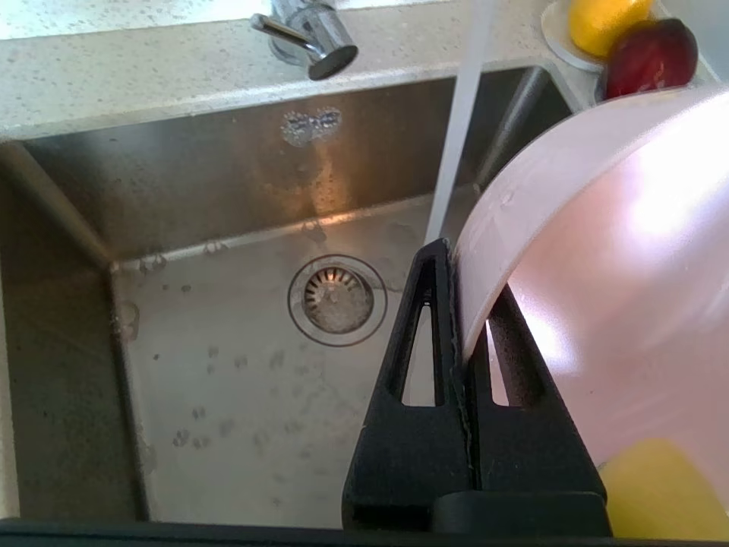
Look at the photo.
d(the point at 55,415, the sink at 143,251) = 24 cm
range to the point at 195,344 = 56 cm
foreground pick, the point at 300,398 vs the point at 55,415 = the point at 55,415
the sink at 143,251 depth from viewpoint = 57 cm
